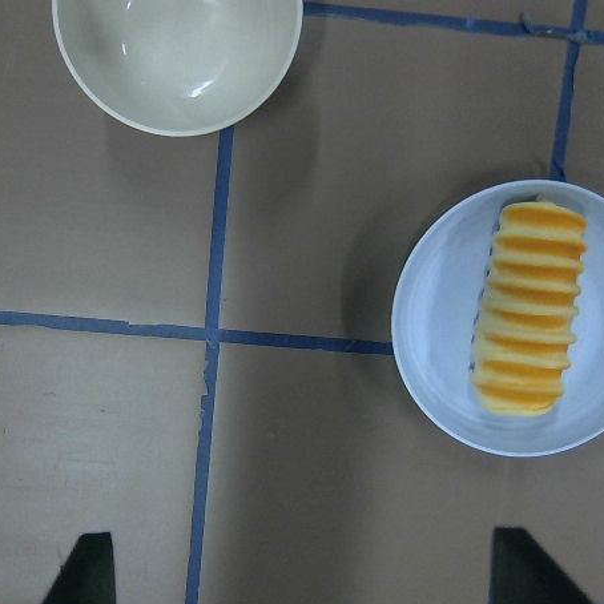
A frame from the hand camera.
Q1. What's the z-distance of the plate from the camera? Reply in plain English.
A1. Relative to the camera, the plate sits at a depth of 46.8 centimeters.

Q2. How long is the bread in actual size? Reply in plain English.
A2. Judging from the image, the bread is about 15.0 centimeters long.

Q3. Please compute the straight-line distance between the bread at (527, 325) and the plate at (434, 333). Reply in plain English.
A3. The bread and the plate are 6.7 centimeters apart.

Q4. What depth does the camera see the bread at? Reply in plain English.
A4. The depth at the bread is 42.5 centimeters.

